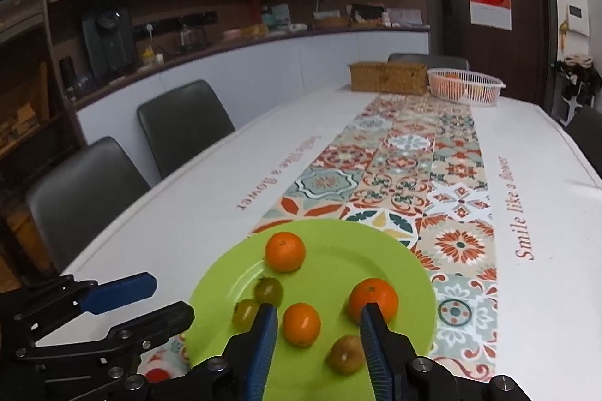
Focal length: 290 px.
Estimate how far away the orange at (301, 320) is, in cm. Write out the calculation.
True span ≈ 3.6 cm
Edge pixels: (301, 302), (301, 348)
Span in the image = 348 - 302 = 46 px
Depth = focal length * true span / span in the image = 290 * 3.6 / 46 = 22.7 cm
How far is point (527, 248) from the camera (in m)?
0.266
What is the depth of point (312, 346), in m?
0.217
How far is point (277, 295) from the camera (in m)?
0.242
